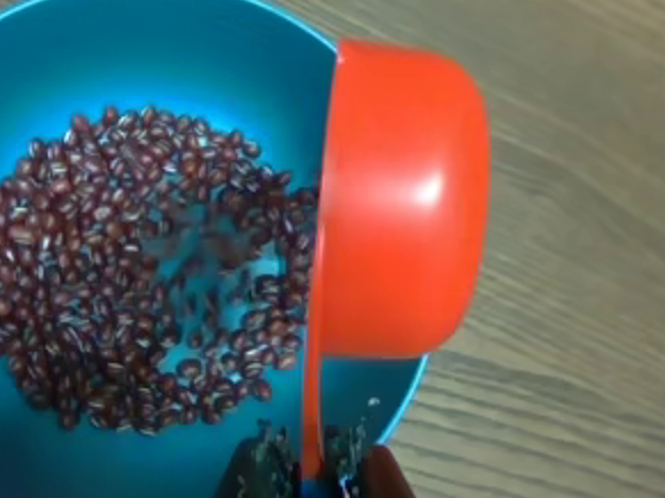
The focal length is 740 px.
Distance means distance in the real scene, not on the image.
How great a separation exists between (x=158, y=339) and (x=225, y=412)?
1.37 inches

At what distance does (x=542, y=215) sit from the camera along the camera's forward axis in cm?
36.8

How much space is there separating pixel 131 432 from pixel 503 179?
210mm

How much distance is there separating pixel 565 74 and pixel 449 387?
0.570 ft

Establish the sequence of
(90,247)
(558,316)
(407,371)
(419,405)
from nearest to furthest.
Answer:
(407,371) → (90,247) → (419,405) → (558,316)

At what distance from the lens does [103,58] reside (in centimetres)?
24.6

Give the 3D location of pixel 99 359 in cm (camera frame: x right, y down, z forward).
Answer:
(-7.9, 3.7, 25.3)

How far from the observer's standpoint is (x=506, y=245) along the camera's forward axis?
35.9cm

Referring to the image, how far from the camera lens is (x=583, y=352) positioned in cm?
36.5

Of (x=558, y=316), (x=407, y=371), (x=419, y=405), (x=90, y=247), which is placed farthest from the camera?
(x=558, y=316)

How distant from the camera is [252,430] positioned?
26.7 cm

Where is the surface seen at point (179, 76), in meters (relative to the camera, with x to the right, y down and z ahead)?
(-0.055, -0.062, 0.264)

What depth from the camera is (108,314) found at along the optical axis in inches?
10.06

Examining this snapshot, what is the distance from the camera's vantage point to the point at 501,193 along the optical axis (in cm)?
36.2

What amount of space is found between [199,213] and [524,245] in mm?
171

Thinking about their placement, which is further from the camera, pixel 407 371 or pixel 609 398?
pixel 609 398

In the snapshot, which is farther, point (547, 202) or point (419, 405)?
point (547, 202)

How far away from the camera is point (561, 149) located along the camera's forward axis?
37.6 centimetres

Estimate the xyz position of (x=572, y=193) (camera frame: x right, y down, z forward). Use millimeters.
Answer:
(122, -29, 375)

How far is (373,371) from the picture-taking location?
9.65 inches

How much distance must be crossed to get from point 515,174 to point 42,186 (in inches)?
8.72

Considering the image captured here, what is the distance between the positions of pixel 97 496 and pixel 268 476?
0.559 feet

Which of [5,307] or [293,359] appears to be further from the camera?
[293,359]
